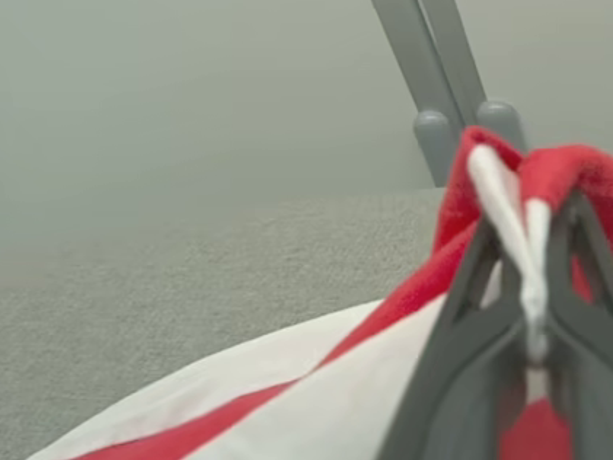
The 3D distance between the point at column 530, row 54 and the point at column 398, row 168 comes to 206 mm.
From the camera's viewpoint, the farther of the point at column 540, row 179 and the point at column 216, row 227 is the point at column 216, row 227.
Taking depth into account, the point at column 239, row 144 and the point at column 562, row 252 are 754 mm apart.
Along the camera's viewing axis, the point at column 530, row 54 is 619 mm out.
Between the point at column 562, row 252 and the point at column 398, row 168, the one more in the foreground is the point at column 562, row 252.
